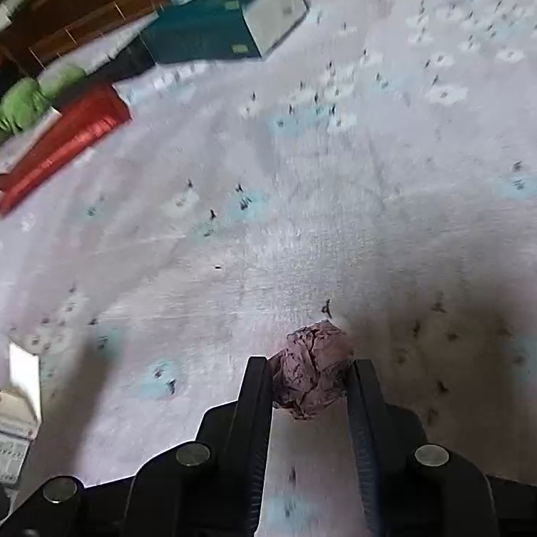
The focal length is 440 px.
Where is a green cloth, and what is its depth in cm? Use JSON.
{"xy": [21, 107], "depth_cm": 43.6}
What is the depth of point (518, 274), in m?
0.17
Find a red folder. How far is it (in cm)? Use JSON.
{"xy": [64, 150], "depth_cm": 35.2}
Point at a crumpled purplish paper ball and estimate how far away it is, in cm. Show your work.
Pixel: (314, 351)
Edge pixels: (286, 337), (336, 401)
Apparent size = sqrt((336 - 286)^2 + (401 - 337)^2) = 81 px
Real size: about 2.6 cm
Distance = focal length * real size / apparent size = 440 * 2.6 / 81 = 14.1 cm
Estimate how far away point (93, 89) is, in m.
0.40
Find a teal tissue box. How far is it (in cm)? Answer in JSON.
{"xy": [228, 25], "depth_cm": 31.8}
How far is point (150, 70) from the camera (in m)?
0.41
